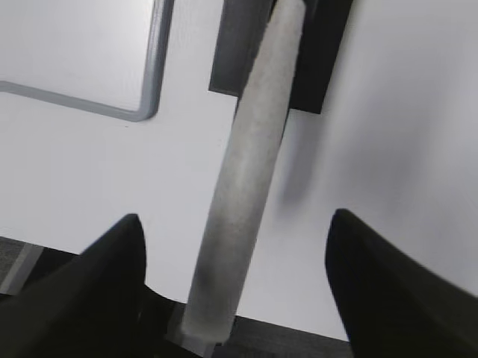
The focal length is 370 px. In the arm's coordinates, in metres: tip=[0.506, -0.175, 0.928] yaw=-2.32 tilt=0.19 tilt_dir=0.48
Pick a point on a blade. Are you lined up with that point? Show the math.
Blade: pixel (246, 172)
Going straight down, the gripper lands at: (236, 242)
Offset right in the picture ≈ 0.003 m
Offset up in the picture ≈ 0.023 m
Picture right, in the arm's axes = (cos(yaw), sin(yaw)) = (cos(-2.32), sin(-2.32)) = (-0.681, -0.732)
Picture up, in the arm's axes = (-sin(yaw), cos(yaw)) = (0.732, -0.681)
Move = offset right · picture right + offset up · picture up = 0.003 · (-0.681, -0.732) + 0.023 · (0.732, -0.681) = (0.015, -0.018) m
Goal = tip + move = (0.506, -0.175) + (0.015, -0.018) = (0.521, -0.193) m
Distance to move = √(0.015² + (-0.018)²) = 0.023 m
Lined up (within 0.02 m)? 0.023 ≥ 0.02, so no
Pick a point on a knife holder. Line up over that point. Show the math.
Knife holder: pixel (322, 60)
Going straight down, the gripper lands at: (236, 242)
Offset right in the picture ≈ 0.033 m
Offset up in the picture ≈ 0.046 m
Picture right, in the arm's axes = (cos(yaw), sin(yaw)) = (cos(-2.32), sin(-2.32)) = (-0.681, -0.732)
Picture up, in the arm's axes = (-sin(yaw), cos(yaw)) = (0.732, -0.681)
Move = offset right · picture right + offset up · picture up = 0.033 · (-0.681, -0.732) + 0.046 · (0.732, -0.681) = (0.011, -0.055) m
Goal = tip + move = (0.506, -0.175) + (0.011, -0.055) = (0.517, -0.230) m
Distance to move = √(0.011² + (-0.055)²) = 0.056 m
Lined up before the move (within 0.02 m)? 0.056 ≥ 0.02, so no
